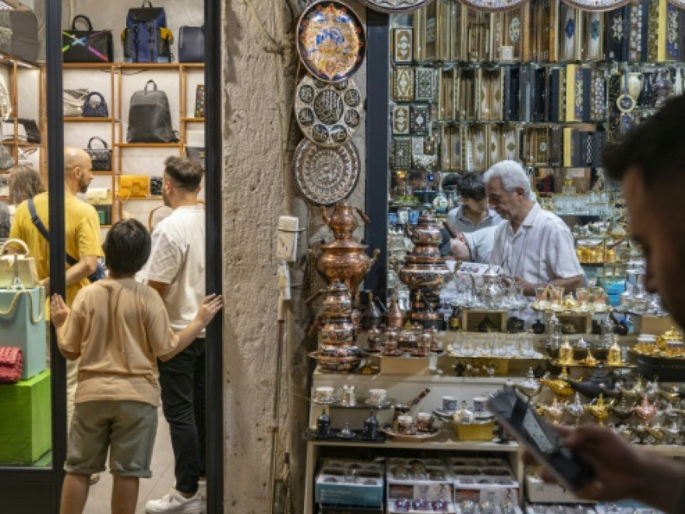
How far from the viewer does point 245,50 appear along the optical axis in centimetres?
406

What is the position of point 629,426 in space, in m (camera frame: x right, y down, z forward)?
(1.11, 0.66, 3.65)

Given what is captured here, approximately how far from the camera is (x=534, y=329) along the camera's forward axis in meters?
3.99

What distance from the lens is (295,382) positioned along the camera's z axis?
414cm

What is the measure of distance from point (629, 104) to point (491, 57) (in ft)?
2.84

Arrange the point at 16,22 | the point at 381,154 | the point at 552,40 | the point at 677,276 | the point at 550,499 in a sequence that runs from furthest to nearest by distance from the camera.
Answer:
the point at 16,22 > the point at 552,40 > the point at 381,154 > the point at 550,499 > the point at 677,276

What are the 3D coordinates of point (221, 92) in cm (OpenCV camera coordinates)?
(-53, -72, 411)

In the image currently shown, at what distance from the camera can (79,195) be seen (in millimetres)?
5055

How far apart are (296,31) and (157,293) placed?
4.10 ft

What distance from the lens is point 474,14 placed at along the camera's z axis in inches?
213

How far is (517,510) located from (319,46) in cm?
201

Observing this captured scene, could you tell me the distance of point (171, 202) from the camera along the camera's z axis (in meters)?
4.71

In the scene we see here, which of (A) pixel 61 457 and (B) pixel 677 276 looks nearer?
(B) pixel 677 276

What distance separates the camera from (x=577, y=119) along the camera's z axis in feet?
18.2

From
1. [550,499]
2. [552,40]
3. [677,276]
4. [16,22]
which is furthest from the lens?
[16,22]

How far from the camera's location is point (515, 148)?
5.56 m

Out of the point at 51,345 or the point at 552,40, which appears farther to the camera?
the point at 552,40

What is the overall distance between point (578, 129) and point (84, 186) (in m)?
2.86

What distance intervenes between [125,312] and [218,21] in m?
1.34

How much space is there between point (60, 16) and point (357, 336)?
1.95 metres

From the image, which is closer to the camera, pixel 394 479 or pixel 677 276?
pixel 677 276

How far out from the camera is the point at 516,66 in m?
5.48

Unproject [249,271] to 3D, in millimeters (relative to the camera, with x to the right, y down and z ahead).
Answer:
(-407, 62, 4126)
